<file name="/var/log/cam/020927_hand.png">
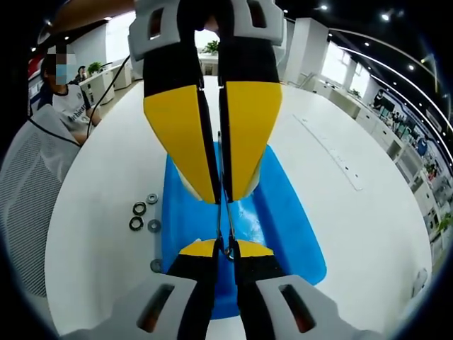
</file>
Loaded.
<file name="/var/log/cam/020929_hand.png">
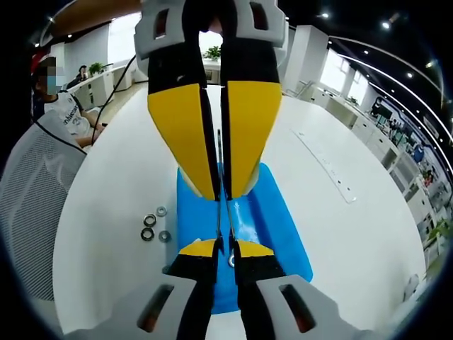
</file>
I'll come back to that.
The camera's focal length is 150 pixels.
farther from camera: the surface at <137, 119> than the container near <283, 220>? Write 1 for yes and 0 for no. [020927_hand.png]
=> 1
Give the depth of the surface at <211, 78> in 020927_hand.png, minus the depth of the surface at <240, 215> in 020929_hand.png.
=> 413 millimeters
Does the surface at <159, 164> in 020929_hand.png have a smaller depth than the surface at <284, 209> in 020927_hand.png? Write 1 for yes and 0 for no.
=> 0
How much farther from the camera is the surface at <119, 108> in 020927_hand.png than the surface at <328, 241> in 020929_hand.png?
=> 159 millimeters
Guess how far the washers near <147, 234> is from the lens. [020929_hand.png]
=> 161 millimeters
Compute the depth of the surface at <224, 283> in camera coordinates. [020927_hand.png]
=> 114 millimeters
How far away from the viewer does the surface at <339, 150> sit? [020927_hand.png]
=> 313 millimeters
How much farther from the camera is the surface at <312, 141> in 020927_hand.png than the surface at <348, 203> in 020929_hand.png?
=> 65 millimeters
